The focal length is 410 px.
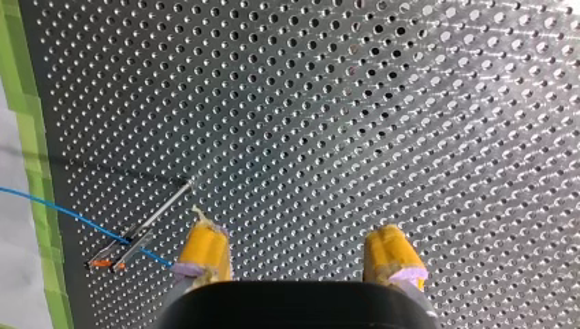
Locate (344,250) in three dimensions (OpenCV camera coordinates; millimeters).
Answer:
(62, 88, 492)

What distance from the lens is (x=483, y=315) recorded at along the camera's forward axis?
0.48 metres

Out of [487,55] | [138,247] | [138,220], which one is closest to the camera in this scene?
[487,55]

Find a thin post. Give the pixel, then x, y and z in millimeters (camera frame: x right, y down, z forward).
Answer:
[156,213], at (-144, 39, 439)

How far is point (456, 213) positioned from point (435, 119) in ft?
0.35

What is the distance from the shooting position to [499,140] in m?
0.40

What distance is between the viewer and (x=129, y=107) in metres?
0.48

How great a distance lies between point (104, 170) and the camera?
1.735 feet

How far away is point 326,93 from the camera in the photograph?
0.42 m

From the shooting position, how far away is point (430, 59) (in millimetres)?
379

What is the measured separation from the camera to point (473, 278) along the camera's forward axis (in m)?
0.47

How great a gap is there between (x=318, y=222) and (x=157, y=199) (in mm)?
208

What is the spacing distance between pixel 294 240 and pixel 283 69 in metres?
0.21

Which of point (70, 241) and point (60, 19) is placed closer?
point (60, 19)

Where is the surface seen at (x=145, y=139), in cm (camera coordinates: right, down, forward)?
(-17.5, -4.4, 49.4)

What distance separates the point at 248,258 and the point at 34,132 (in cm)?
31.8

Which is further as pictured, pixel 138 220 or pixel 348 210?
pixel 138 220

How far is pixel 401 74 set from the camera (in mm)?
390
